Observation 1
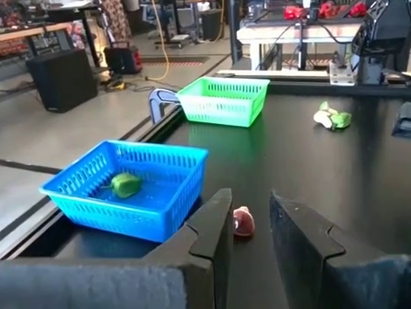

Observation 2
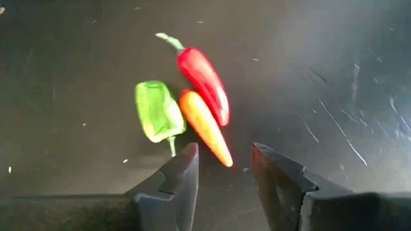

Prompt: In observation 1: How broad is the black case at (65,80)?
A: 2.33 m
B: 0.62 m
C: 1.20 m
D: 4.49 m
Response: B

